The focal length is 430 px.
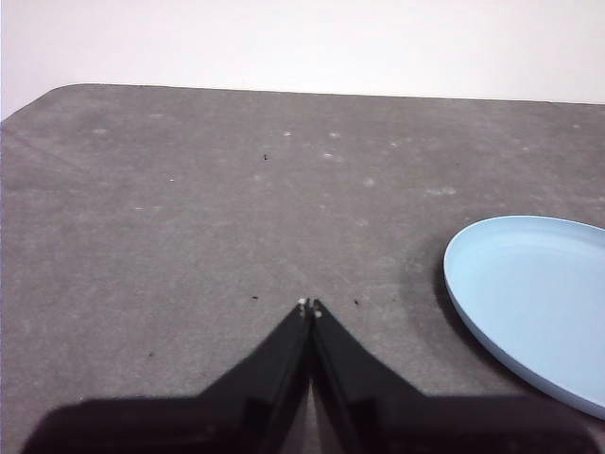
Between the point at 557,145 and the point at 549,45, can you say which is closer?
the point at 557,145

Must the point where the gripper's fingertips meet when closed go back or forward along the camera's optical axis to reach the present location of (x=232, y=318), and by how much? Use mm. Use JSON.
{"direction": "forward", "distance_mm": 156}

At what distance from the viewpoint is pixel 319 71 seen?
2.433 ft

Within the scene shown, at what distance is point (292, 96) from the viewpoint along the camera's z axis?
0.732 meters

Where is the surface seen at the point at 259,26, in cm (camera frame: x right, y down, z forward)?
(-8.1, -32.7, 69.7)

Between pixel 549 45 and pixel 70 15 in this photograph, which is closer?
pixel 70 15

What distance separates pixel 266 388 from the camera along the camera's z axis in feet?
0.267

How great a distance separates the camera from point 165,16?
2.230 ft

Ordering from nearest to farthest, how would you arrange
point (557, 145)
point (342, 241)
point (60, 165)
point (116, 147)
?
point (342, 241), point (60, 165), point (116, 147), point (557, 145)

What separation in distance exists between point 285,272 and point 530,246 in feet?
0.695

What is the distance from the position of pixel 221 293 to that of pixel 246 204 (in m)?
0.129

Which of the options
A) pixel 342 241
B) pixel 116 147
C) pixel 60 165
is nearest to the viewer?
pixel 342 241

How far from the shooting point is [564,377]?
260 mm

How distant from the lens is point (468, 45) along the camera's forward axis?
734 millimetres

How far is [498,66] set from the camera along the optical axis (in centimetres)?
75.7

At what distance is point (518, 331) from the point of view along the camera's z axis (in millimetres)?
291

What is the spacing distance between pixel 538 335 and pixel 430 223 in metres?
0.148

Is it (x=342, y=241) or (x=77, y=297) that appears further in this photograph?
(x=342, y=241)

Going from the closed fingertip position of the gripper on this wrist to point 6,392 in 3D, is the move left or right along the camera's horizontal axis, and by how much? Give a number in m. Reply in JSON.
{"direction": "left", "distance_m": 0.165}

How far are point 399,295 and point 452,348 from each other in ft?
0.182

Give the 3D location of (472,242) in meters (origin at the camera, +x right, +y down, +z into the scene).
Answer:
(0.130, 0.012, 0.345)

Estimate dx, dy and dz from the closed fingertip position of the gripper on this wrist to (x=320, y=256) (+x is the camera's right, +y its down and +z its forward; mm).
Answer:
(9, -3, 221)

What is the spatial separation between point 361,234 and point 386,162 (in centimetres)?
17.0

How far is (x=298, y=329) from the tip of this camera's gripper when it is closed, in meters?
0.025

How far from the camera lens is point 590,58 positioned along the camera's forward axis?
2.483 ft

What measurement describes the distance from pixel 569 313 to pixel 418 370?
12.9cm

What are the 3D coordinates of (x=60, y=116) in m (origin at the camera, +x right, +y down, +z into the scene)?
(-0.337, -0.151, 0.584)
